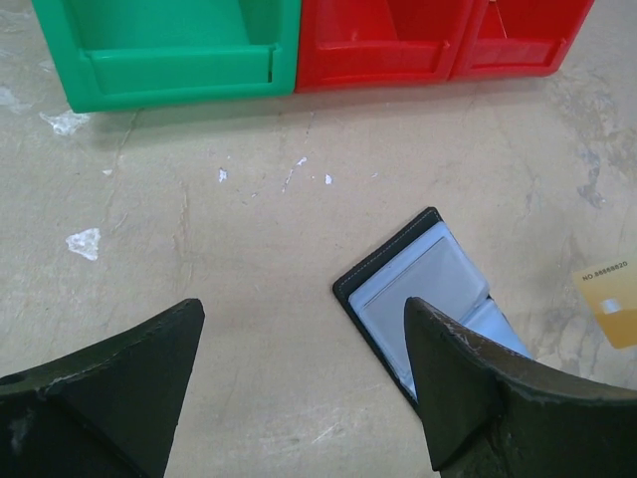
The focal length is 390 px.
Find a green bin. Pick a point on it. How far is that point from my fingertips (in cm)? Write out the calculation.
Where the fingertips would meet: at (302, 307), depth ≈ 14.8 cm
Green bin: at (124, 54), depth ≈ 18.2 cm
Forward = object depth − fingertip depth = 18.2 − 14.8 = 3.4 cm
Right of the fingertips ≈ -8.6 cm
Down from the fingertips ≈ -11.4 cm
Straight-line distance = √(forward² + right² + down²) = √(3.4² + (-8.6)² + (-11.4)²) = 14.7 cm
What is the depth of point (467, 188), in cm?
31.1
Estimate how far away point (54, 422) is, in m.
0.065
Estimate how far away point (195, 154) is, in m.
0.236
